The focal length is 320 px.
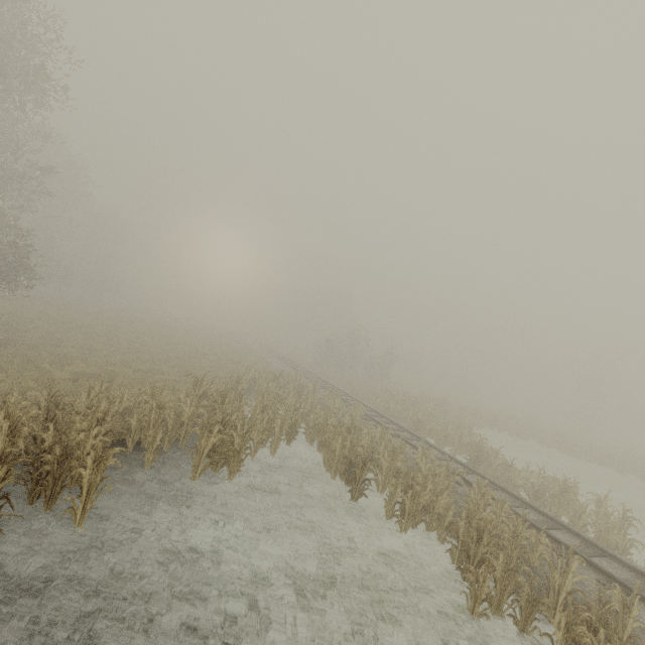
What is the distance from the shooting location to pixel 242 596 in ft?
19.6

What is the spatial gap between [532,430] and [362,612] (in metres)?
32.4

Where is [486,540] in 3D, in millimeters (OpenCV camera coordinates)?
(3989, 5315, 7855)

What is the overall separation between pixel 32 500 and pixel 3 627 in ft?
8.97

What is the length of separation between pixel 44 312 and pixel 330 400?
87.8 ft

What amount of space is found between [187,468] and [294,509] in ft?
11.3

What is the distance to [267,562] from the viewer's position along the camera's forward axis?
696cm

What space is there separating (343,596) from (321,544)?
4.86 ft

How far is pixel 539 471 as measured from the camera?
15.3 metres

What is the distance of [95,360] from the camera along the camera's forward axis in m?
16.7

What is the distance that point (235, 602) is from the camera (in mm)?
5816

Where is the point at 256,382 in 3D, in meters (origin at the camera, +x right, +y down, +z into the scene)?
(-4.08, 3.70, 19.92)

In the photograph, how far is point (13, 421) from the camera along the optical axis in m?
6.50

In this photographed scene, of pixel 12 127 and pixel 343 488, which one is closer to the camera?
pixel 343 488

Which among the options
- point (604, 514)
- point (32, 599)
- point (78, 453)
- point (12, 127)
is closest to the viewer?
point (32, 599)

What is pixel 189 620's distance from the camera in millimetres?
5266

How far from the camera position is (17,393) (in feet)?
36.0

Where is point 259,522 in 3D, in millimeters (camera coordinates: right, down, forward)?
(-1605, 5098, 8219)

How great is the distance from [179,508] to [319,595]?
3815 mm

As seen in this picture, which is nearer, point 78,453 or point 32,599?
point 32,599

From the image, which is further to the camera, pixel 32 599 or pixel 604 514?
pixel 604 514

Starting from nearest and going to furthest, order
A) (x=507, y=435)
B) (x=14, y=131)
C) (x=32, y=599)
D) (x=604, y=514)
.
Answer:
(x=32, y=599), (x=604, y=514), (x=14, y=131), (x=507, y=435)

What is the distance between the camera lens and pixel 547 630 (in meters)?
7.16
